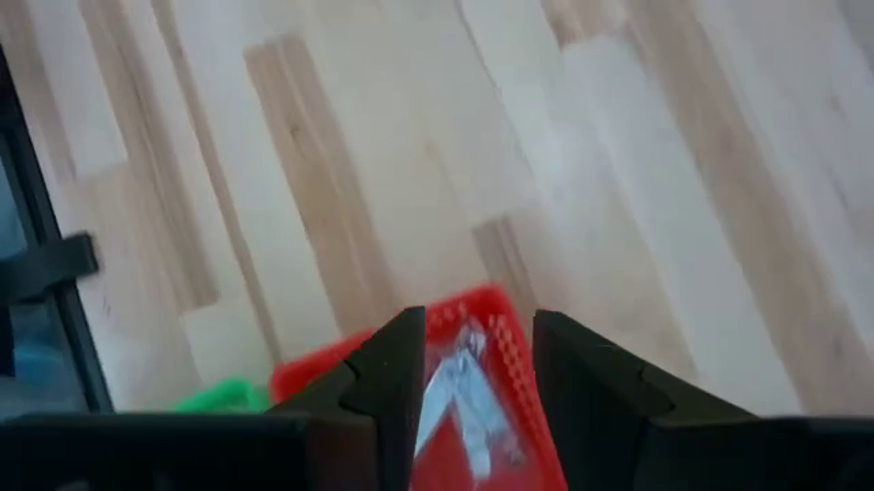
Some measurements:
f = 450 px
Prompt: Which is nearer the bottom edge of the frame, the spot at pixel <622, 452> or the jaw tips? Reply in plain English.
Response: The spot at pixel <622, 452> is closer to the bottom edge than the jaw tips.

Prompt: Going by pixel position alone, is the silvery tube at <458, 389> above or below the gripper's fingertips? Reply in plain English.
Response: In the photo, the silvery tube at <458, 389> is below the gripper's fingertips.

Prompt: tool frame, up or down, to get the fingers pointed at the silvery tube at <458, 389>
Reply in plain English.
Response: To aim directly at the silvery tube at <458, 389>, the end effector must shift, in its own frame, down.

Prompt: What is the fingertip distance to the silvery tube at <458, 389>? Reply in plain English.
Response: The straight-line distance between the gripper tips and the silvery tube at <458, 389> is 145 millimetres.

